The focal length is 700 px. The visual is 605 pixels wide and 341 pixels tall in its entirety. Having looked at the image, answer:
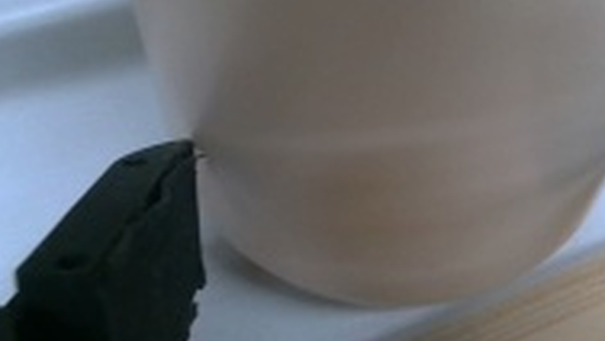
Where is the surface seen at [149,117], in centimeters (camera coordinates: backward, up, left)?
(-14.9, 1.1, 3.2)

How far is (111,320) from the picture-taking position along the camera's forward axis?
0.229 feet

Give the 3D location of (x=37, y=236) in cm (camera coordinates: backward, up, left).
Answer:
(-13.5, -1.2, 5.0)

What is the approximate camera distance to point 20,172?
0.143m

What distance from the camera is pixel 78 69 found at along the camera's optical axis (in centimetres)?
15.6

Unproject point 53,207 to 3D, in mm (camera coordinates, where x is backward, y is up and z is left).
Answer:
(-138, -7, 48)

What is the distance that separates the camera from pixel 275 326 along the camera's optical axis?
126 millimetres

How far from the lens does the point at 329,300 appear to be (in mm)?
129

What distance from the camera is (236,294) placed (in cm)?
12.9

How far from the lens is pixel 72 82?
0.506 feet

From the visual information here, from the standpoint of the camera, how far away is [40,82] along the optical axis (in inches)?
6.07

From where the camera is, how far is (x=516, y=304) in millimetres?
142
